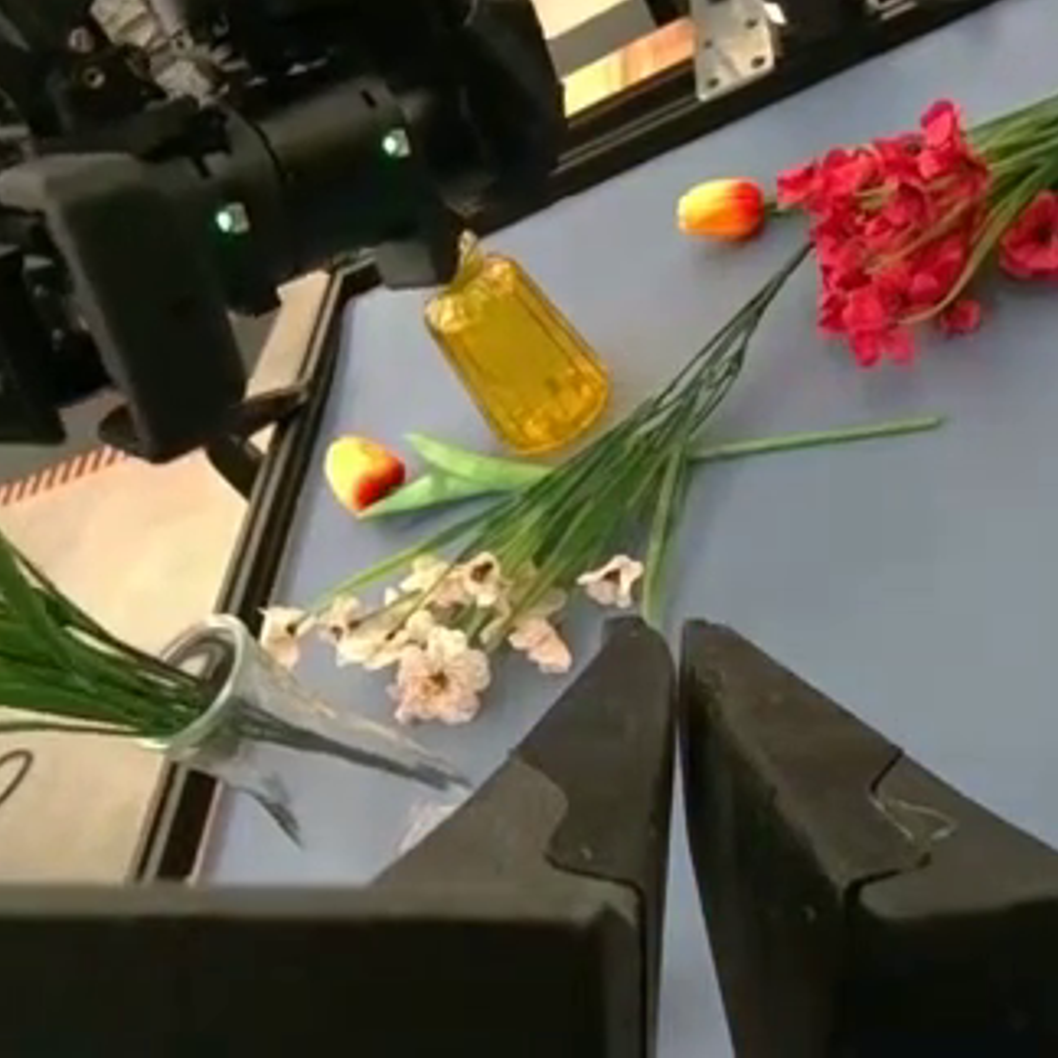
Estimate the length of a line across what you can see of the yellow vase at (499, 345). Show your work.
True span: about 5.6 cm
Edges: (459, 376), (553, 305)
Apparent span = sqrt((553 - 459)^2 + (376 - 305)^2) = 118 px
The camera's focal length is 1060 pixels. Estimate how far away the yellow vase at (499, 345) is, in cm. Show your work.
Distance = focal length * true span / apparent span = 1060 * 5.6 / 118 = 50.3 cm
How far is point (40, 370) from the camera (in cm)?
23.0
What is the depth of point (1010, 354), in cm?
42.6
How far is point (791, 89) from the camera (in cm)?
63.8
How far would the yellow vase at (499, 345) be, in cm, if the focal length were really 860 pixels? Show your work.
Distance = focal length * true span / apparent span = 860 * 5.6 / 118 = 40.8 cm
